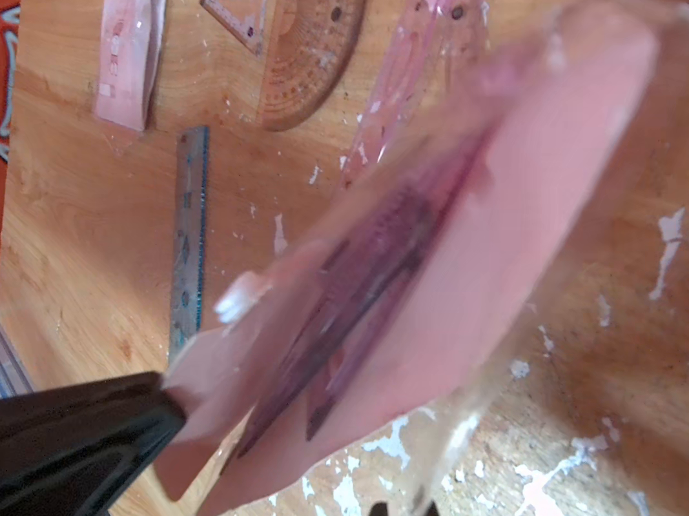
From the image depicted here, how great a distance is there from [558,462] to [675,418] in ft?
0.11

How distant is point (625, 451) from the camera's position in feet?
0.34

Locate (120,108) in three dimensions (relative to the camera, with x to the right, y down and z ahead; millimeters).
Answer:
(-146, -93, 319)

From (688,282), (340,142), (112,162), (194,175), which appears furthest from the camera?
(112,162)

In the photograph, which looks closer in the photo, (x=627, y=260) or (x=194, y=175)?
(x=627, y=260)

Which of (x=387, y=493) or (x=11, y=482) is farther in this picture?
(x=387, y=493)

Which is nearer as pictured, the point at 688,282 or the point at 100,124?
the point at 688,282

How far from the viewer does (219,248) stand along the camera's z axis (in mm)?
241

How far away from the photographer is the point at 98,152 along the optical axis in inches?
14.19

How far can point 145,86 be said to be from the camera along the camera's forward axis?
297 millimetres

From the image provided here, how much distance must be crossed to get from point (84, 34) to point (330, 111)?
0.30m

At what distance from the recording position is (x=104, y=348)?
344 millimetres

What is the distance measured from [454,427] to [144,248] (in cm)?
23.7

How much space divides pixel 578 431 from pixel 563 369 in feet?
0.05

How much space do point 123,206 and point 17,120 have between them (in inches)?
11.37

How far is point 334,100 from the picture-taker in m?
0.18

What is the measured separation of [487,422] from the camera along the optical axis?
13.1 cm

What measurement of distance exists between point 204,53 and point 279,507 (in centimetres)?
22.4

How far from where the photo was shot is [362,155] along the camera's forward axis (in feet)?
0.57

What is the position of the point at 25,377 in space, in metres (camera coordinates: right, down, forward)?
(-0.315, 0.114, 0.482)

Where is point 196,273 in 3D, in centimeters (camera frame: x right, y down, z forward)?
(-8.0, 0.9, 25.7)

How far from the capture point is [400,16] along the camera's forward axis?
6.38 inches

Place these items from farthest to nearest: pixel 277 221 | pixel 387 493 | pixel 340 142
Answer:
1. pixel 277 221
2. pixel 340 142
3. pixel 387 493
